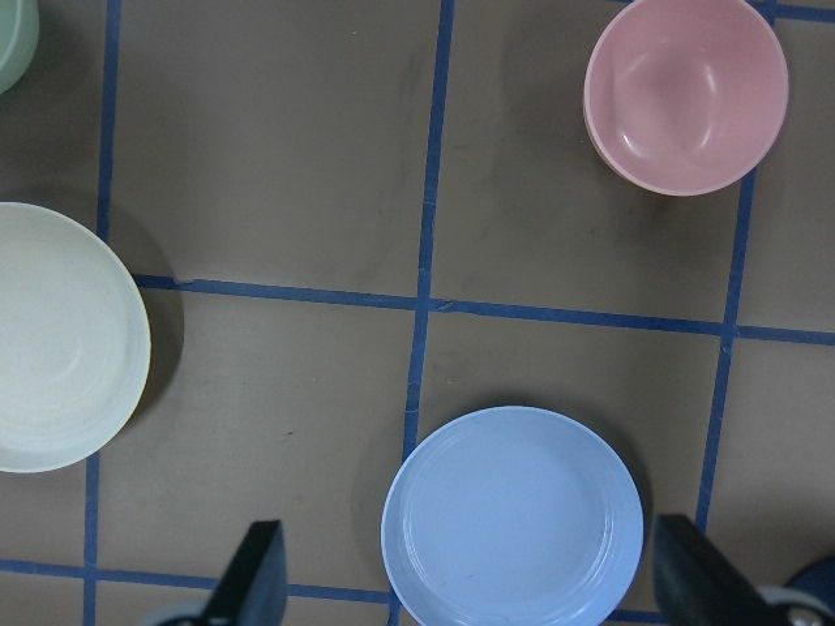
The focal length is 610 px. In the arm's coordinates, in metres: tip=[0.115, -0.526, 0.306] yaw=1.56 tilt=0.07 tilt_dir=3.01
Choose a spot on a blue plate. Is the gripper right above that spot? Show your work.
Blue plate: pixel (513, 518)
Spot straight below the gripper: (433, 372)
Gap right in the picture ≈ 0.060 m
Gap up in the picture ≈ -0.118 m
Picture right, in the arm's axes = (cos(yaw), sin(yaw)) = (cos(1.56), sin(1.56)) = (0.011, 1.000)
Picture up, in the arm's axes = (-sin(yaw), cos(yaw)) = (-1.000, 0.011)
Move = gap right × picture right + gap up × picture up = 0.060 × (0.011, 1.000) + (-0.118) × (-1.000, 0.011) = (0.119, 0.059) m
Target = tip + move = (0.115, -0.526) + (0.119, 0.059) = (0.234, -0.467) m
Distance to move = √(0.119² + 0.059²) = 0.133 m
Lined up (within 0.02 m)? 0.133 ≥ 0.02, so no
